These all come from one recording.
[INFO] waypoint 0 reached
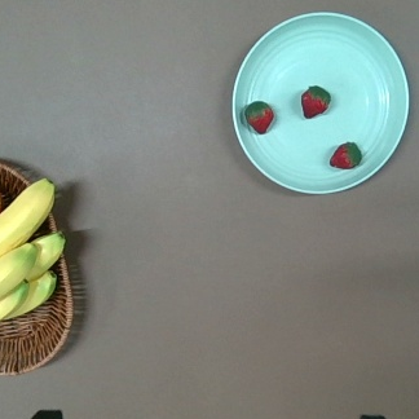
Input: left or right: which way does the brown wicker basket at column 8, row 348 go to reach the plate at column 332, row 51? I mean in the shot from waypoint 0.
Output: right
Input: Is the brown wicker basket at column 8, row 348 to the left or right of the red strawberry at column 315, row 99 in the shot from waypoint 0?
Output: left
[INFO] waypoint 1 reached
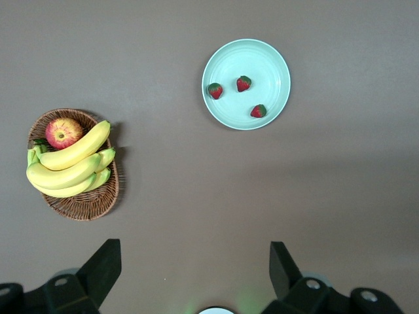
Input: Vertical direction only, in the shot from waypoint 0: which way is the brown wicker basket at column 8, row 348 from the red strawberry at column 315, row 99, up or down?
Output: down
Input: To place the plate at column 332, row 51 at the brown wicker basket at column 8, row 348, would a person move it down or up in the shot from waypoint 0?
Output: down
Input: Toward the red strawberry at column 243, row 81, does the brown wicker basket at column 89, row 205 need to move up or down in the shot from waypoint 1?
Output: up
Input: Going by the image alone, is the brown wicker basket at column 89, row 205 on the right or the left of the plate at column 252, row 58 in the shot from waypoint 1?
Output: left
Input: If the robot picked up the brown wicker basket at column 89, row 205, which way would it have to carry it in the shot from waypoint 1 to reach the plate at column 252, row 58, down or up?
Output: up
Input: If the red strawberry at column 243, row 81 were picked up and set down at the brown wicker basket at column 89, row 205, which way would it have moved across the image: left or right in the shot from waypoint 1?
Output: left
